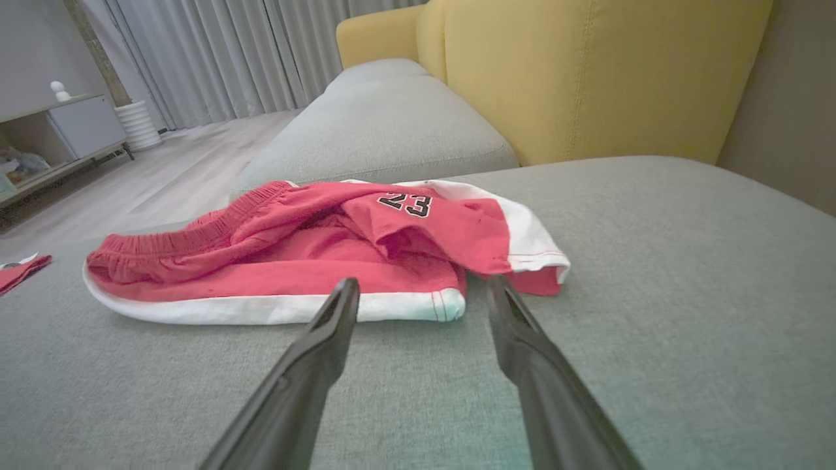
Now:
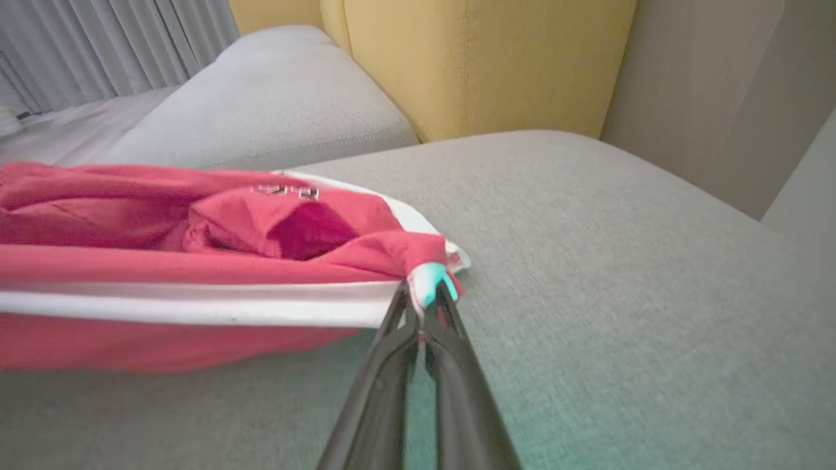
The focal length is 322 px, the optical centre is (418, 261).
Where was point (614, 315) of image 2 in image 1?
[768, 329]
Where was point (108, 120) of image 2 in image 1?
[228, 138]
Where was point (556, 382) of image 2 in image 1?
[716, 380]
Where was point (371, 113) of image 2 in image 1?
[477, 137]
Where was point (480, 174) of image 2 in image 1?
[606, 194]
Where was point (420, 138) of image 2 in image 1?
[521, 160]
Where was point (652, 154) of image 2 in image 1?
[777, 186]
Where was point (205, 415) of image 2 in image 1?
[400, 366]
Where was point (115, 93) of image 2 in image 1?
[234, 115]
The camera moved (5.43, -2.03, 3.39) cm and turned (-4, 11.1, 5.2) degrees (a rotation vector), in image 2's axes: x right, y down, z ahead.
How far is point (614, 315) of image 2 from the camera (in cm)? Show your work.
In image 1: (768, 329)
Lens distortion: too large to triangulate
Depth ≈ 16.9 cm
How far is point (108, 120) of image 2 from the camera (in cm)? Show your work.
In image 1: (228, 138)
Lens distortion: too large to triangulate
Depth ≈ 209.3 cm
